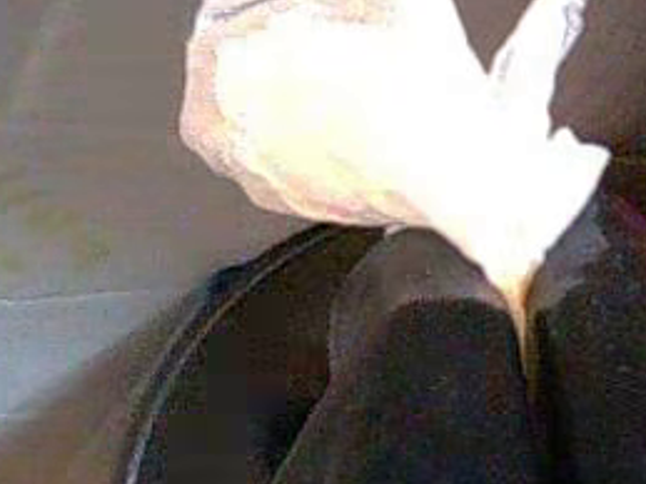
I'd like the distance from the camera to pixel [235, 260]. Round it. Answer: Roughly 36 centimeters
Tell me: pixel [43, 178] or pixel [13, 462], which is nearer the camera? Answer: Pixel [43, 178]
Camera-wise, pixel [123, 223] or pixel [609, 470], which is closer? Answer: Pixel [609, 470]
